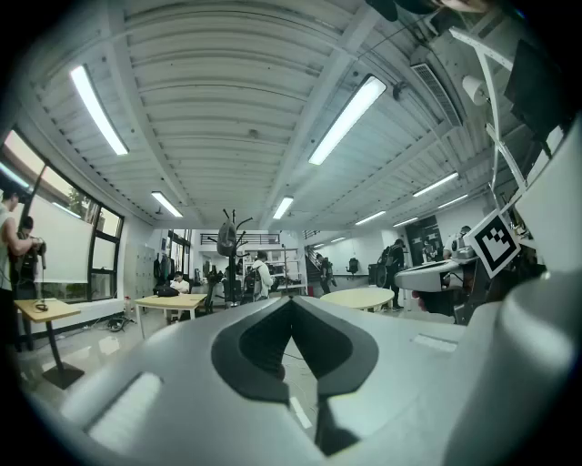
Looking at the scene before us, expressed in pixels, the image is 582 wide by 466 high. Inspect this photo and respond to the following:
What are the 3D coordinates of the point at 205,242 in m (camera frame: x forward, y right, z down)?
(4.996, -3.401, 0.404)

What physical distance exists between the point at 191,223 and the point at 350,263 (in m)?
6.185

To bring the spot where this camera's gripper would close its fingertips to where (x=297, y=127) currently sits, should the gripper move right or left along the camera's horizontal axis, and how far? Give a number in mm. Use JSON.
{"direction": "right", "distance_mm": 81}

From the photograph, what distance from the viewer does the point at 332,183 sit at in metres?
2.742

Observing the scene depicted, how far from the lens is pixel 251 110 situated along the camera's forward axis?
1.164 metres

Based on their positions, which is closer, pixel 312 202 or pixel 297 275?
pixel 312 202

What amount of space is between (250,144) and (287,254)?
354.3 centimetres

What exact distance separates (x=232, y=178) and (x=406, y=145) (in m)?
3.075

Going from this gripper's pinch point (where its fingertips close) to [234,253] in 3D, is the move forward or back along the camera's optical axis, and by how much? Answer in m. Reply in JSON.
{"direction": "forward", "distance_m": 0.897}

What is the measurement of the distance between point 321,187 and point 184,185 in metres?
2.827

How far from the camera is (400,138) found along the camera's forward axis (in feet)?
4.930

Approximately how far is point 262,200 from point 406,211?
5.384 metres

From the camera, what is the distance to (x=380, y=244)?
490.2 centimetres

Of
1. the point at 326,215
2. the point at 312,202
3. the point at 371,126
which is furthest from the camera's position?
the point at 326,215

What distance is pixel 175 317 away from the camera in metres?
2.031

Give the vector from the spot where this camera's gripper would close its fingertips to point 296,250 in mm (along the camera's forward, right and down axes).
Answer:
(4452, 219, 562)

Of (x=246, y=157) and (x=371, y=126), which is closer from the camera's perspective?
(x=371, y=126)

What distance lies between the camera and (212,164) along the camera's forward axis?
1.864 meters

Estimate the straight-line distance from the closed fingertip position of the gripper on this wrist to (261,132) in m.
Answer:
1.924

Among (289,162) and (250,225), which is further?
(250,225)

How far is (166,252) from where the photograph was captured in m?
4.143

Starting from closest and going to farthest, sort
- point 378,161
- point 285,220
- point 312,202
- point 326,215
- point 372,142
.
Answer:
point 372,142, point 378,161, point 312,202, point 326,215, point 285,220

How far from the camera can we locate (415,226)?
14.970 feet

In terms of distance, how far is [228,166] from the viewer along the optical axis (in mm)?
1968

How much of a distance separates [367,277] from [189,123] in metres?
7.102

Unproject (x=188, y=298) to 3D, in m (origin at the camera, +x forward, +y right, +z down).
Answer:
(1.864, -1.715, 1.110)

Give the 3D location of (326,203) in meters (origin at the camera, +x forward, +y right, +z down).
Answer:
(3.666, 0.993, -0.810)
